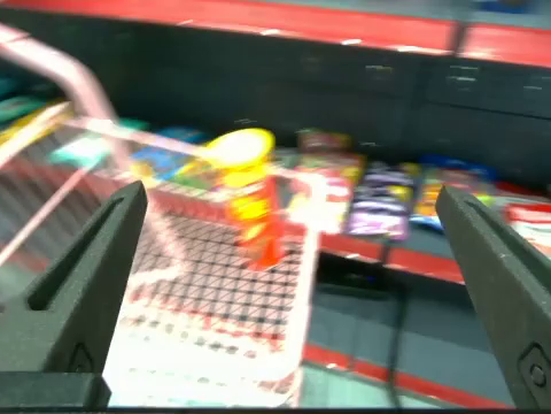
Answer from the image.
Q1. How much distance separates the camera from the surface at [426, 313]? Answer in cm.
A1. Approximately 108.2 centimeters.

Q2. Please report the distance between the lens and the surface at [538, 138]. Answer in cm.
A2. Approximately 82.6 centimeters.

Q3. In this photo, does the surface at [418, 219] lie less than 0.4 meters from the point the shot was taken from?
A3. No.

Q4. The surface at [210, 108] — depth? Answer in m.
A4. Approximately 1.004 meters.

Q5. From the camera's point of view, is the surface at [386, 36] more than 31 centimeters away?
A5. Yes.

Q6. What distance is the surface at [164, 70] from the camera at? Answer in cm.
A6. Approximately 96.9 centimeters.

